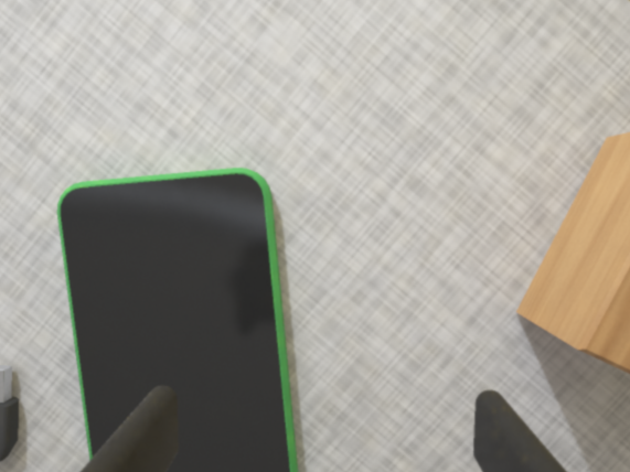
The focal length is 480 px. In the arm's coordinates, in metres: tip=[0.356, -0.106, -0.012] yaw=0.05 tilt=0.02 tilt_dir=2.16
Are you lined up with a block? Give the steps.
Block: pixel (615, 260)
Where the gripper would land: (327, 346)
Error right in the image ≈ 0.075 m
Error up in the image ≈ 0.035 m
Image right, in the arm's axes = (cos(yaw), sin(yaw)) = (cos(0.05), sin(0.05)) = (0.999, 0.050)
Image up, in the arm's axes = (-sin(yaw), cos(yaw)) = (-0.050, 0.999)
Move = error right · image right + error up · image up = 0.075 · (0.999, 0.050) + 0.035 · (-0.050, 0.999) = (0.073, 0.039) m
New position = tip + move = (0.356, -0.106) + (0.073, 0.039) = (0.429, -0.067) m
Length of the move = √(0.073² + 0.039²) = 0.083 m
Lined up (within 0.02 m)? 0.083 ≥ 0.02, so no
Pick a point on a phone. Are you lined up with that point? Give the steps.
Phone: pixel (185, 326)
Where the gripper would land: (327, 346)
Error right in the image ≈ -0.048 m
Error up in the image ≈ 0.008 m
Image right, in the arm's axes = (cos(yaw), sin(yaw)) = (cos(0.05), sin(0.05)) = (0.999, 0.050)
Image up, in the arm's axes = (-sin(yaw), cos(yaw)) = (-0.050, 0.999)
Move = error right · image right + error up · image up = -0.048 · (0.999, 0.050) + 0.008 · (-0.050, 0.999) = (-0.048, 0.006) m
New position = tip + move = (0.356, -0.106) + (-0.048, 0.006) = (0.308, -0.100) m
Length of the move = √((-0.048)² + 0.006²) = 0.048 m
Lined up (within 0.02 m)? 0.048 ≥ 0.02, so no
